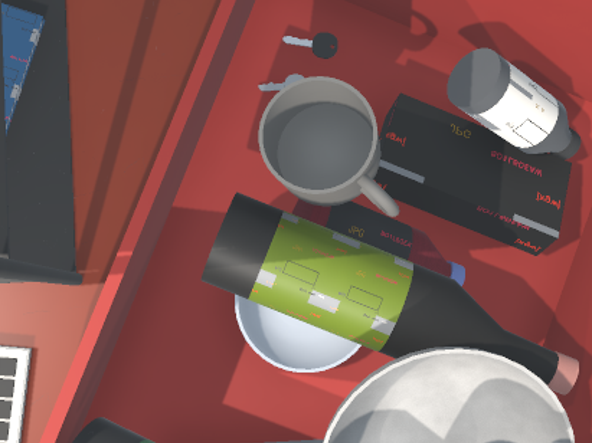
At what distance from the camera does the bottle at (512, 105) appear? (Unit: centimetres)
Answer:
77.5 cm
Say the depth of the bowl at (421, 437). (Unit: centimetres)
Answer:
72.7 cm
What's the camera depth reading for the point at (46, 206)? (Unit: centimetres)
Answer:
84.0 cm
Quick one: depth of the point at (136, 330)? (Unit: centimetres)
Answer:
84.0 cm
Camera distance of the point at (340, 367)? (Unit: centimetres)
Answer:
85.8 cm
What's the camera depth reading for the point at (486, 184)? (Unit: centimetres)
Answer:
82.5 cm
Which lies at a shorter distance from the camera: the point at (470, 99) or the point at (365, 13)?
Answer:
the point at (470, 99)
Checking: how far is the point at (422, 233) from my camera right now? (Unit: centimetres)
Answer:
79.4 cm
